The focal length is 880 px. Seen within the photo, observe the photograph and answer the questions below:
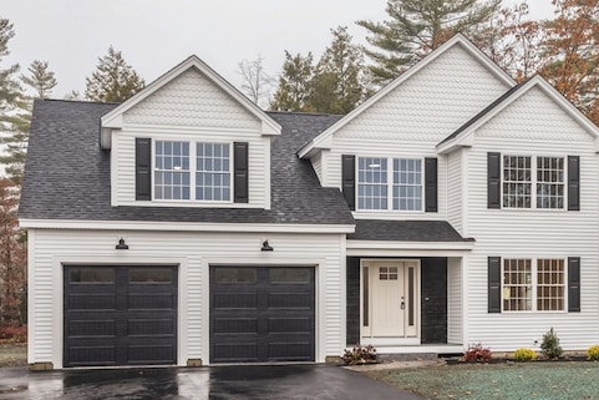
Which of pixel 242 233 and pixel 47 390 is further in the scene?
pixel 242 233

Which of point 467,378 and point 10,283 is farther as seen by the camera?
point 10,283

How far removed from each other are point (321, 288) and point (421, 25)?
2756 centimetres

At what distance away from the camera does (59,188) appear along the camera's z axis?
815 inches

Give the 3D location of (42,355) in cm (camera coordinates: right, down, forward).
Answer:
(-562, 341, 1960)

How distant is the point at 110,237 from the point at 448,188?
914cm

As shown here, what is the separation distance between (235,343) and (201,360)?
2.92ft

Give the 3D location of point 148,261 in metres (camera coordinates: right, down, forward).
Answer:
(-3.43, 1.39, 20.20)

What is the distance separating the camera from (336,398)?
14754 mm

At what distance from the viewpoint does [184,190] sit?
835 inches

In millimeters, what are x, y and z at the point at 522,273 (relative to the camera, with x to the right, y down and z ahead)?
(5899, 1947, 23033)

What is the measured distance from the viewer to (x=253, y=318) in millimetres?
20749

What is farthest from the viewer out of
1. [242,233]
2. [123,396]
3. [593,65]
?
[593,65]

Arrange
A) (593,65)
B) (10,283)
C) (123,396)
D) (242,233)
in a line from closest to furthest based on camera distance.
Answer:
1. (123,396)
2. (242,233)
3. (593,65)
4. (10,283)

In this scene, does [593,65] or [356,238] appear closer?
[356,238]

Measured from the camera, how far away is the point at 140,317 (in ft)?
66.1

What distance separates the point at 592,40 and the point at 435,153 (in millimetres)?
17383

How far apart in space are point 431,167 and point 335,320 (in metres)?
5.30

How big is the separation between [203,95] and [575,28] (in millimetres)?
18298

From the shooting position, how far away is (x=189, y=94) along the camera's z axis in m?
21.3

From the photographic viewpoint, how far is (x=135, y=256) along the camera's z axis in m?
20.1

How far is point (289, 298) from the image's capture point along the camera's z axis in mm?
21016

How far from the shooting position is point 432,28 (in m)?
45.6
